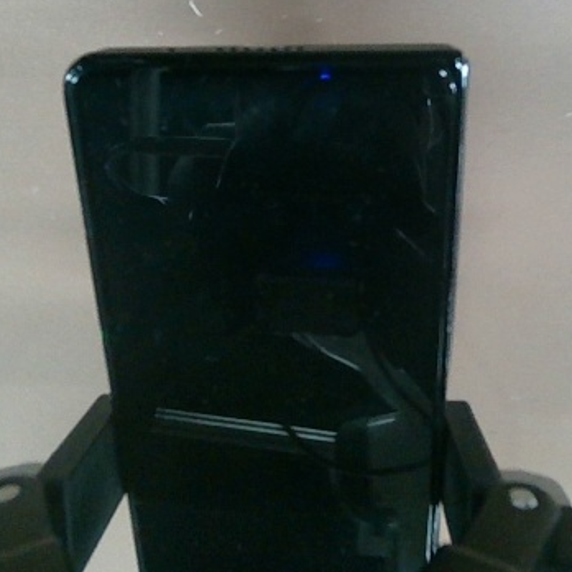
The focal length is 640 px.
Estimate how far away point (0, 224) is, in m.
0.25
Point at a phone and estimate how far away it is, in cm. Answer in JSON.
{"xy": [270, 189], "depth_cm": 11.5}
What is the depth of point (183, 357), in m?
0.13
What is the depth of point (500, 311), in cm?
26.6
